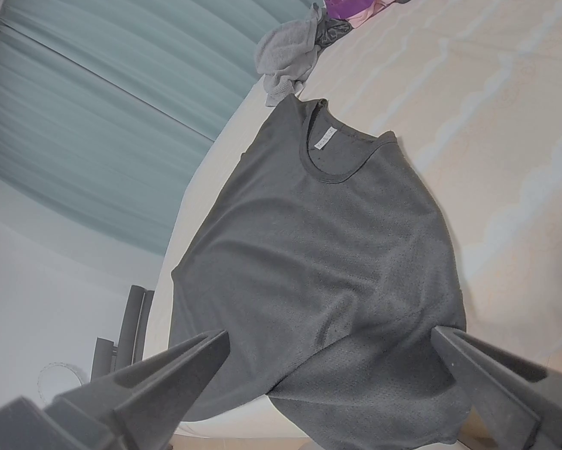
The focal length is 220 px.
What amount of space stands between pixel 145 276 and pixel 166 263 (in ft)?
5.761

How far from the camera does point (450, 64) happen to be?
0.443 feet

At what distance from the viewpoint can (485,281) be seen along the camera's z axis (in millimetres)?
78

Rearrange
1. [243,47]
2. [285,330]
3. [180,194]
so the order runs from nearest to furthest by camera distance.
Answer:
[285,330] < [243,47] < [180,194]

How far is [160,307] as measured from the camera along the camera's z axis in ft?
2.511

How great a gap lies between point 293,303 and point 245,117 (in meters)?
0.793

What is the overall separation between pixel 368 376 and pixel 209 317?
0.890 feet

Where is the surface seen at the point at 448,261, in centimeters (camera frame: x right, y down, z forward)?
(8.5, 2.0, 9.4)

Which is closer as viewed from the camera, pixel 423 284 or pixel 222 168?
pixel 423 284

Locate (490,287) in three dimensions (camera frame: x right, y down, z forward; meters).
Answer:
(0.098, 0.031, 0.075)

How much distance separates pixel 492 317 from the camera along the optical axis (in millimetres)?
70

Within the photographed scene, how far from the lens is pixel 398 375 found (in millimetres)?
86

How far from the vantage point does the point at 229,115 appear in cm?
159.0

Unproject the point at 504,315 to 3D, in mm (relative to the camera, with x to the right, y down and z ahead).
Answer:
(100, 44, 66)

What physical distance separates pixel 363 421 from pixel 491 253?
11.2 centimetres

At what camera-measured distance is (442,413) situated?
6.4 cm

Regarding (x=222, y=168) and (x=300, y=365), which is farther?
(x=222, y=168)

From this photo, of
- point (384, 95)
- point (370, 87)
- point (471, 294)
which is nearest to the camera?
point (471, 294)

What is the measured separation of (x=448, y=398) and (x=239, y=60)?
1.775 meters

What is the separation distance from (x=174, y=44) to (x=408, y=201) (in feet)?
5.877

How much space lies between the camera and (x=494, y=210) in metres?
0.082

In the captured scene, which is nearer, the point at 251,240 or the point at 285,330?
the point at 285,330

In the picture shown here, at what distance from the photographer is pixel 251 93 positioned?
42.41 inches
